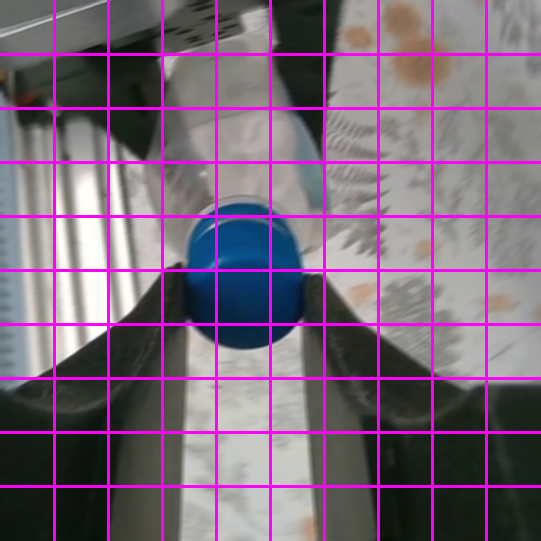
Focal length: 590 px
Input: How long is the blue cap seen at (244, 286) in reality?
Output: approx. 3.9 cm
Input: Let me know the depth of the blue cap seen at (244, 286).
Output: approx. 13.6 cm
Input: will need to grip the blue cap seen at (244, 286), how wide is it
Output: approx. 2.7 cm
